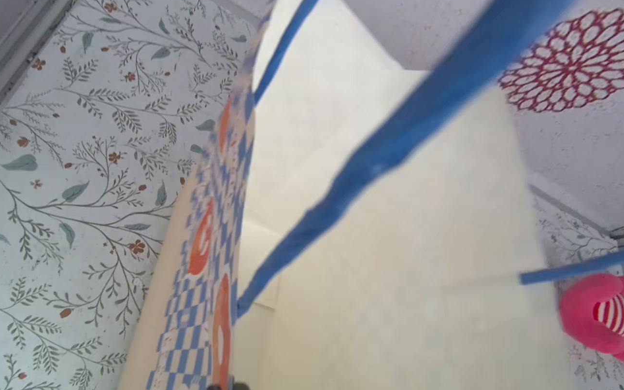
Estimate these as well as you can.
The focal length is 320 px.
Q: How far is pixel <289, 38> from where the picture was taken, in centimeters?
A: Somewhere near 13.4 cm.
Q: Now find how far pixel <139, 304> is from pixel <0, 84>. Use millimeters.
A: It comes to 298 mm.
